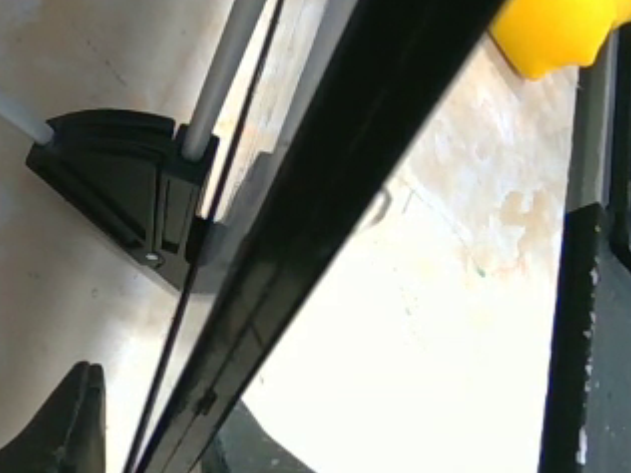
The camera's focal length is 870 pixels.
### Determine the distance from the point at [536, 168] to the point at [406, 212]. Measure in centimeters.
13 cm or so.

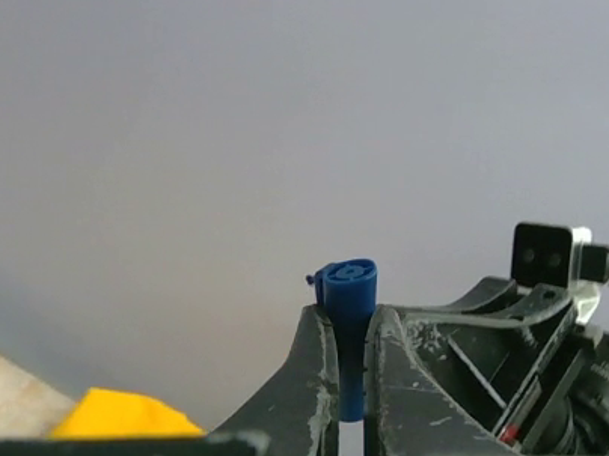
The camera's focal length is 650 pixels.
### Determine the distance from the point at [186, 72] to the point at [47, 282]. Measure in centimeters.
31 cm or so.

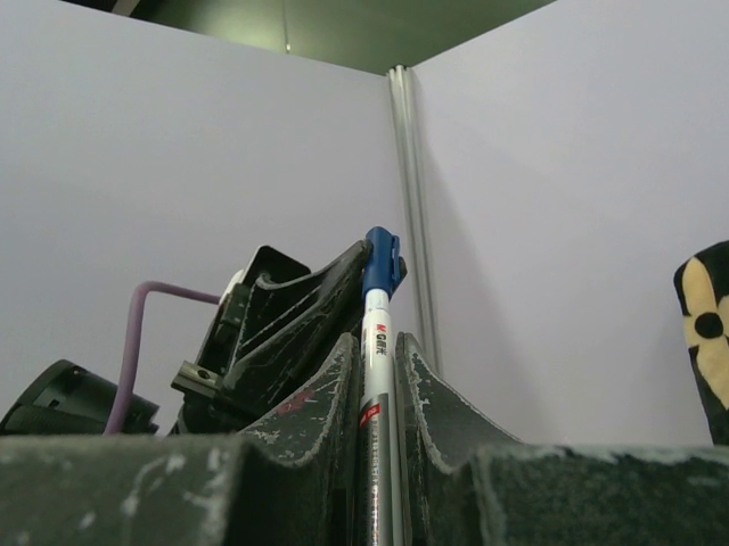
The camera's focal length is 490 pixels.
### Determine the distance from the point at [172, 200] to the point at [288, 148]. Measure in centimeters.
21 cm or so.

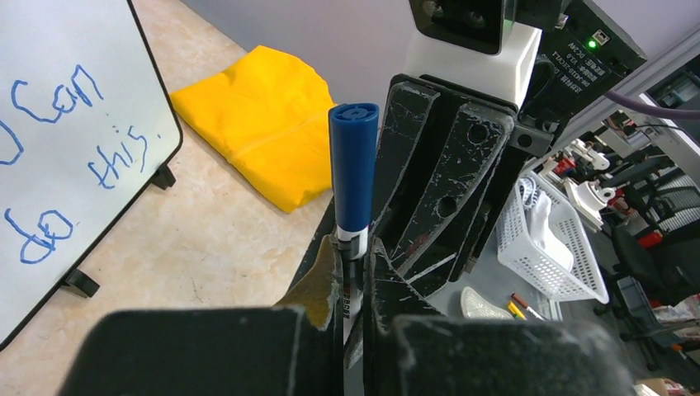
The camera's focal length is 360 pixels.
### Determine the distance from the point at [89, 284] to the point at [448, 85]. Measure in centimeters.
36 cm or so.

